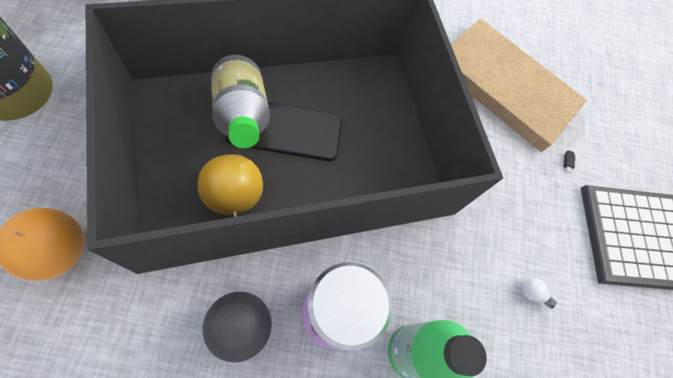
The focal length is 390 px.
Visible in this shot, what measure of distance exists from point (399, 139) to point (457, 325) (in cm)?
26.1

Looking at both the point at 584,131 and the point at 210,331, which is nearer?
the point at 210,331

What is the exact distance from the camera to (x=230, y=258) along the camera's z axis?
1.467 ft

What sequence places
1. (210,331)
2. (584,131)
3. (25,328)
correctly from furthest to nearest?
1. (584,131)
2. (25,328)
3. (210,331)

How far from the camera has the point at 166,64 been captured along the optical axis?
19.66 inches

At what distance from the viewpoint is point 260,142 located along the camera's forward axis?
49.2cm

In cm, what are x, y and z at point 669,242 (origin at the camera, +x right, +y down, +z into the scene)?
(43.1, 7.0, 51.0)

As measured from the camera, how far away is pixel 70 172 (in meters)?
0.459

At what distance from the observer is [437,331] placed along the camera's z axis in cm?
34.1

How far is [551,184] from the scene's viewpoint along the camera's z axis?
1.768 feet

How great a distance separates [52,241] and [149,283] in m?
0.101

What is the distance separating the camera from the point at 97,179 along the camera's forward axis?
1.127ft

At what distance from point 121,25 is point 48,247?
24.4 cm

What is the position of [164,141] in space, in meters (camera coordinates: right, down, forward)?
(-0.211, -0.059, 0.485)

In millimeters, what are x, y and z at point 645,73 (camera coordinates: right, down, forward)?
(502, -189, 640)

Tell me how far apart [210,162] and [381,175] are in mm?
211

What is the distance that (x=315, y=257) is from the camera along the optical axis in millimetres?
460

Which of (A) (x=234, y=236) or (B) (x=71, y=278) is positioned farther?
(B) (x=71, y=278)

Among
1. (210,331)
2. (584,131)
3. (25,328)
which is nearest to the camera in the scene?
(210,331)

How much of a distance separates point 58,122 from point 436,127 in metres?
0.465

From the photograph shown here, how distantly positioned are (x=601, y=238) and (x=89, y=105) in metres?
0.599

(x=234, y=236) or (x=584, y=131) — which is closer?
(x=234, y=236)

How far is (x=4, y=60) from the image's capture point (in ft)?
1.356
